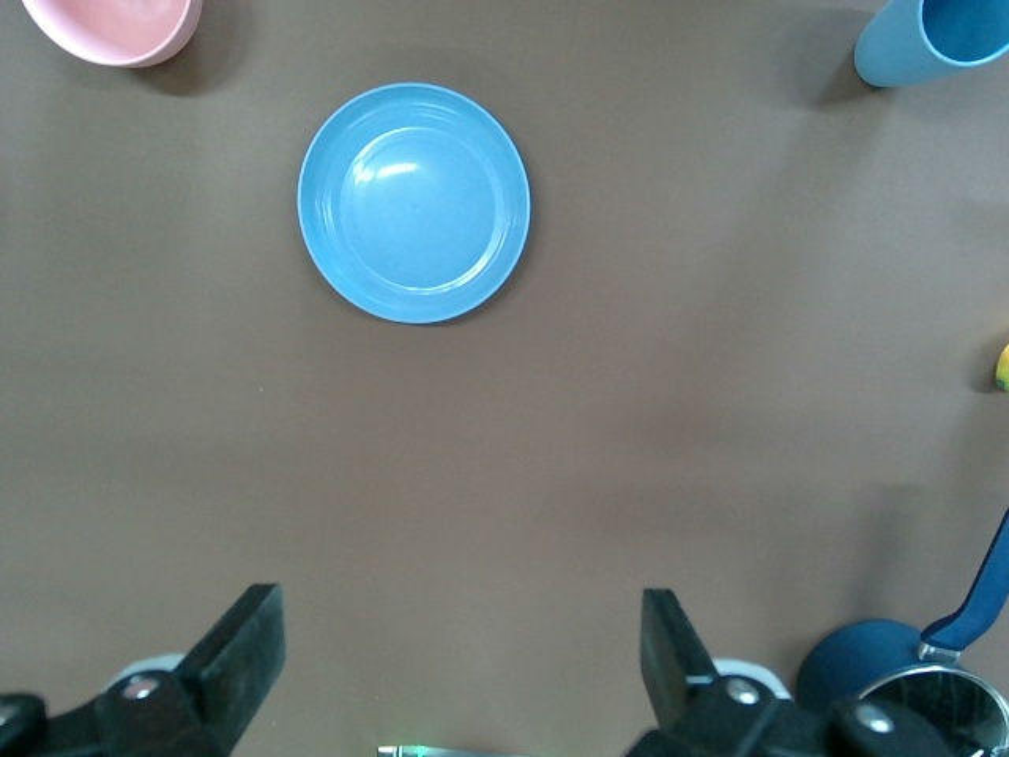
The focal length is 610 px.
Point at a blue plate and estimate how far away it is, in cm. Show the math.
Position in the image: (415, 202)
Endpoints: (413, 84), (413, 324)
Apparent size = 324 - 84 = 240 px
Real size: about 20.2 cm
Depth = focal length * real size / apparent size = 610 * 20.2 / 240 = 51.3 cm
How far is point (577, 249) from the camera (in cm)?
55.1
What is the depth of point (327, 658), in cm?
63.6
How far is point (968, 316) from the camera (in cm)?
56.0
